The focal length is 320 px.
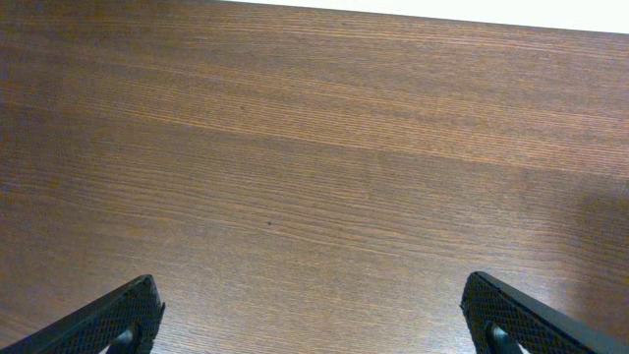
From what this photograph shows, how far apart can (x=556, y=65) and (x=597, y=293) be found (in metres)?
0.231

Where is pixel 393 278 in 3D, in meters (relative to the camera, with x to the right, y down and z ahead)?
(0.079, 0.103, 0.324)

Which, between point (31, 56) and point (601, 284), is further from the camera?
point (31, 56)

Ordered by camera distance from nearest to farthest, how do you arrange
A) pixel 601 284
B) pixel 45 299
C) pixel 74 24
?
pixel 601 284
pixel 45 299
pixel 74 24

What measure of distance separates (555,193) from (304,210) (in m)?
0.255

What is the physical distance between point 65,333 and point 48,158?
0.408 m

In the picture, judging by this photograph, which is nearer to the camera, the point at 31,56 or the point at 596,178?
the point at 596,178

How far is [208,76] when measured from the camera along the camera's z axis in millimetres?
360

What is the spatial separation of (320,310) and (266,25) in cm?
31.6

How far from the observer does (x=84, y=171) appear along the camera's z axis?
0.363 m

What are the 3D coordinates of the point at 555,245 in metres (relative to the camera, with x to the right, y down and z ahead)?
(0.238, 0.067, 0.313)

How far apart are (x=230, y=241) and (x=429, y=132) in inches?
9.47

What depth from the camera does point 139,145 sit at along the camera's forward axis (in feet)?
1.181

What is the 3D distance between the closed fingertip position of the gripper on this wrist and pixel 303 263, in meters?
0.244

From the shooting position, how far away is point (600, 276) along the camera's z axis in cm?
30.8

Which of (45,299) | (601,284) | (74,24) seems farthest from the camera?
(74,24)

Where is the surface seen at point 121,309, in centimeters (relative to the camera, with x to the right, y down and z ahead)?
(-4.7, 3.2, 7.7)

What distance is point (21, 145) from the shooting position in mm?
373

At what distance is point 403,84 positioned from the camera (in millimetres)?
341

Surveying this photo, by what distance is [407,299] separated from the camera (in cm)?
32.1

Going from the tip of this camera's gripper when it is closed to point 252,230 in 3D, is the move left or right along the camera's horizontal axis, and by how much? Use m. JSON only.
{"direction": "left", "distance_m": 0.067}

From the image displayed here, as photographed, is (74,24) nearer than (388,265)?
No

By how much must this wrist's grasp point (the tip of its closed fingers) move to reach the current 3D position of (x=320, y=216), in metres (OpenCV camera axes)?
(0.006, 0.007, 0.240)

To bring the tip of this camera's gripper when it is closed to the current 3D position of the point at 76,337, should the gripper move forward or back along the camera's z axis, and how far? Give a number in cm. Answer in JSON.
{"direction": "back", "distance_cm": 3.2}

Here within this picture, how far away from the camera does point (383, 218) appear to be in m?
0.330

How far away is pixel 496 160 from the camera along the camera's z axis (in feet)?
1.068

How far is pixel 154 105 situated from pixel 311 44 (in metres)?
0.190
